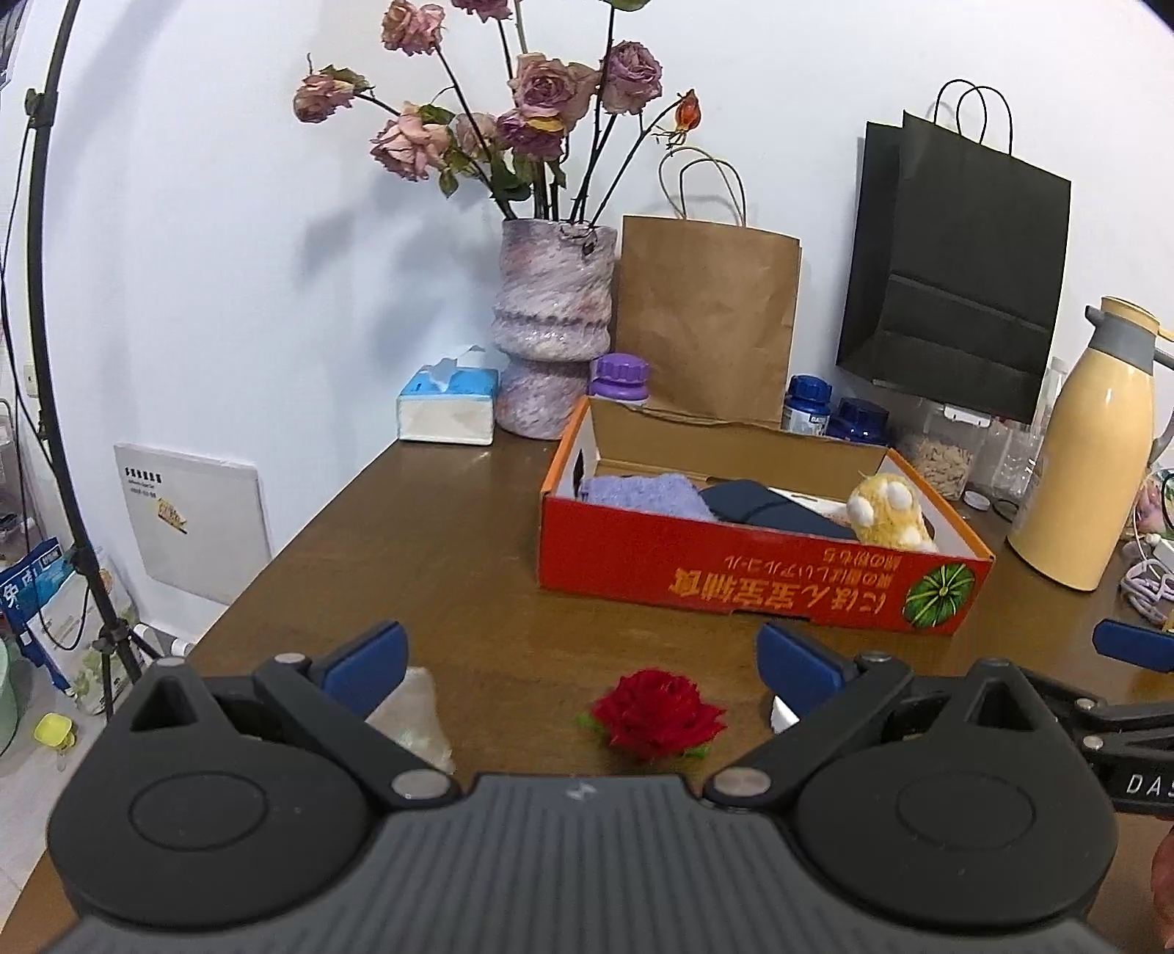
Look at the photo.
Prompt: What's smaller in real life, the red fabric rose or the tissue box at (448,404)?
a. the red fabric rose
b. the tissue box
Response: a.

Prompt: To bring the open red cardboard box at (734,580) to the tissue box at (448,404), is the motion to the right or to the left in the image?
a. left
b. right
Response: a.

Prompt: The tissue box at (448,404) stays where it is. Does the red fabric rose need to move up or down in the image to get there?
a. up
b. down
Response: a.

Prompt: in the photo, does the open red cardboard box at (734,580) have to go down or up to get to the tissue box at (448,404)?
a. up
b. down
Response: a.

